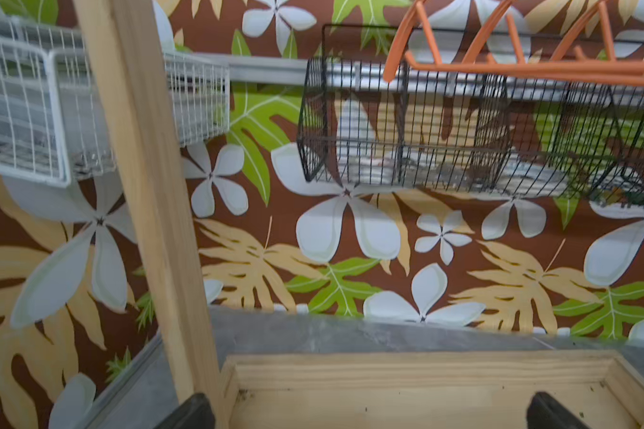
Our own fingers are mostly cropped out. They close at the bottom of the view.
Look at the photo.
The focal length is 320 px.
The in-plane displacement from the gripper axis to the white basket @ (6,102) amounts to 9.3 inches to the left and 2.5 inches up.
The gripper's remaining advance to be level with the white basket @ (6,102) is 6.3 inches.
